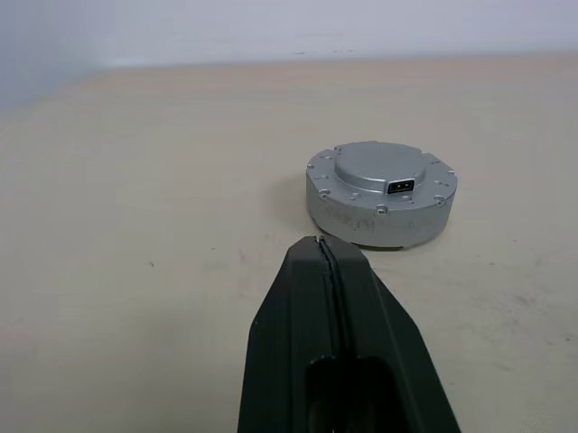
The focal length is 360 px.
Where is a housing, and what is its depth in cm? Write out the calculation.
Location: (379, 220)
Opposite edges: (306, 185), (452, 204)
Apparent span = sqrt((452 - 306)^2 + (204 - 185)^2) = 147 px
Real span: about 8.2 cm
Distance = focal length * real span / apparent span = 360 * 8.2 / 147 = 20.1 cm
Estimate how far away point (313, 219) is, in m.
0.223
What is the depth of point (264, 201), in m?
0.242
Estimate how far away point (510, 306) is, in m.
0.160
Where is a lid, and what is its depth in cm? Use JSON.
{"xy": [366, 164], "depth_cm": 20.7}
